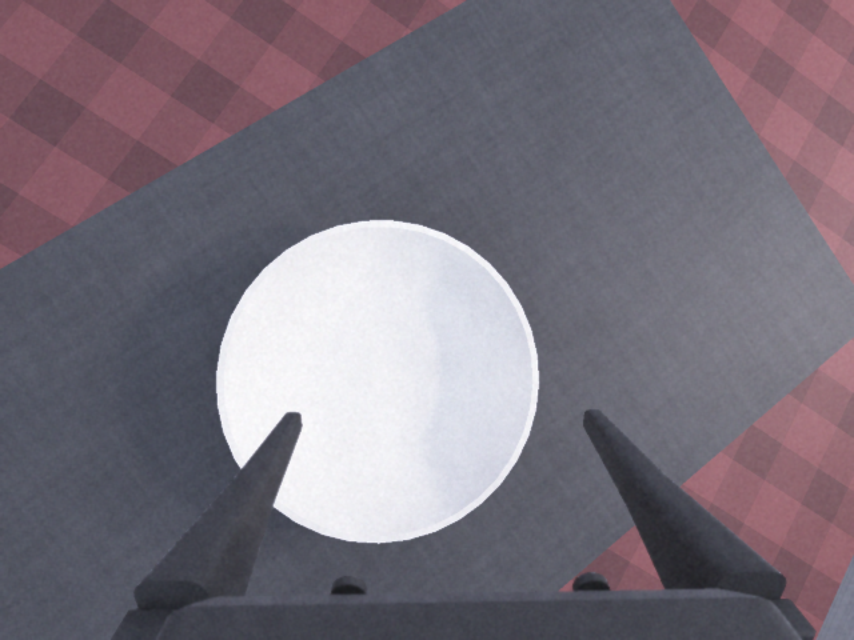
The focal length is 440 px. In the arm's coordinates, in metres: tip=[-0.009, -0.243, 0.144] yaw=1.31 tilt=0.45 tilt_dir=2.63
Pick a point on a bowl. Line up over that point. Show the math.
Bowl: pixel (380, 379)
Going straight down, the gripper lands at: (405, 383)
Error right in the image: about -0.013 m
Error up in the image: about 0.003 m
Image right, in the arm's axes = (cos(yaw), sin(yaw)) = (cos(1.31), sin(1.31)) = (0.258, 0.966)
Image up, in the arm's axes = (-sin(yaw), cos(yaw)) = (-0.966, 0.258)
Move = error right * image right + error up * image up = -0.013 * (0.258, 0.966) + 0.003 * (-0.966, 0.258) = (-0.006, -0.012) m
Goal = tip + move = (-0.009, -0.243) + (-0.006, -0.012) = (-0.015, -0.255) m
Length of the move = sqrt((-0.006)^2 + (-0.012)^2) = 0.013 m
Lined up to begin with (within 0.02 m)? 0.013 < 0.02, so yes
